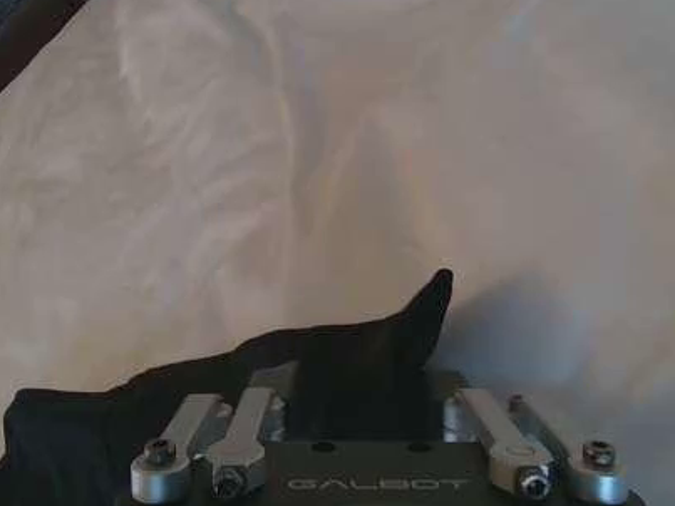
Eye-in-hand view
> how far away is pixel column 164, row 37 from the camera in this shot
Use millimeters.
621 mm
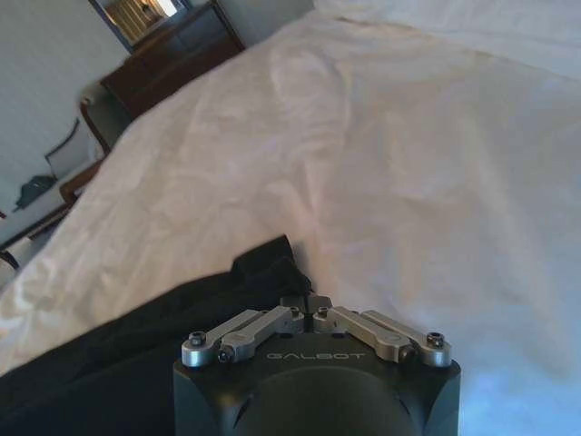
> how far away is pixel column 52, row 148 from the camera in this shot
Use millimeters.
3626 mm
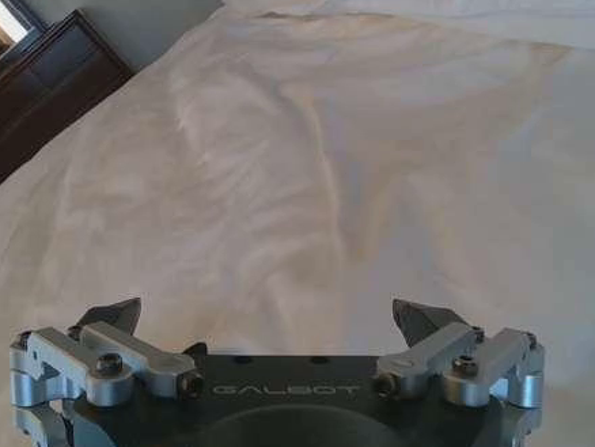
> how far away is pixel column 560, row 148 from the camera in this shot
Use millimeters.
309 mm
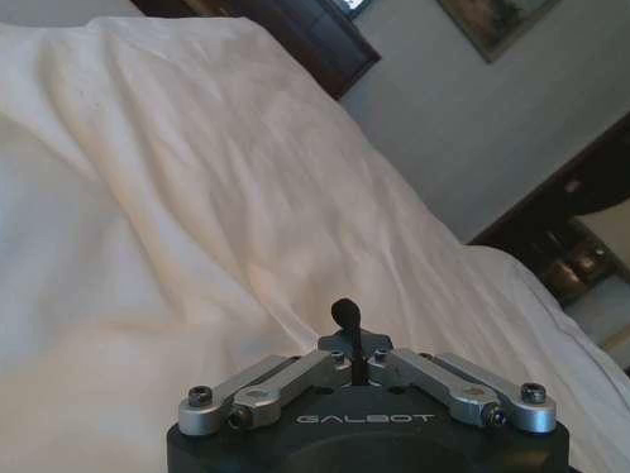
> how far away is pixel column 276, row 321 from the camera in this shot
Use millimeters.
286 mm
